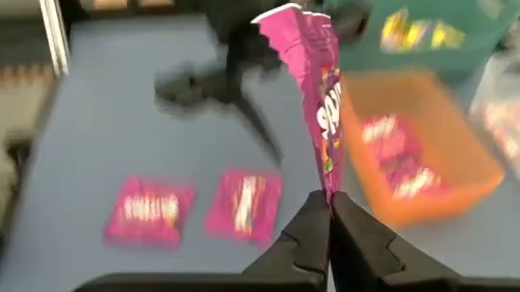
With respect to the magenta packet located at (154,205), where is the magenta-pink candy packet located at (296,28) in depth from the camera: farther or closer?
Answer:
closer
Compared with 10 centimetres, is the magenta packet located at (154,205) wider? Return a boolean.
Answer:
false
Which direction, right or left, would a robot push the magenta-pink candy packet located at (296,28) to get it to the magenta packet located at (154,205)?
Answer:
left
